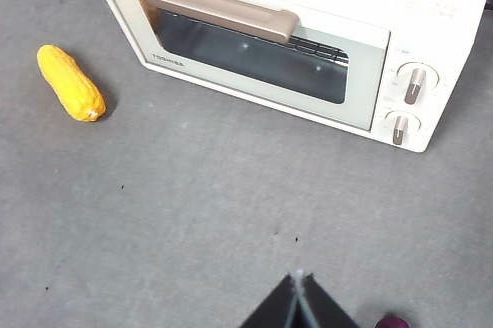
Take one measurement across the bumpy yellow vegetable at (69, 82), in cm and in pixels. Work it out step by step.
Real size ≈ 4.0 cm
Endpoints: (55, 92), (83, 73)
Apparent size = sqrt((83 - 55)^2 + (92 - 73)^2) = 34 px
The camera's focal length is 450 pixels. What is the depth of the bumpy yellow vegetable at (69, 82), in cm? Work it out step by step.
Depth = focal length * real size / apparent size = 450 * 4.0 / 34 = 52.9 cm
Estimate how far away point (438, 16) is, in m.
0.36
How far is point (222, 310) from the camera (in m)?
0.47
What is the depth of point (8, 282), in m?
0.49
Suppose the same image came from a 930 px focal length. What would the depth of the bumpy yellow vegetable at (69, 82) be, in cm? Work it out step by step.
Depth = focal length * real size / apparent size = 930 * 4.0 / 34 = 109.4 cm
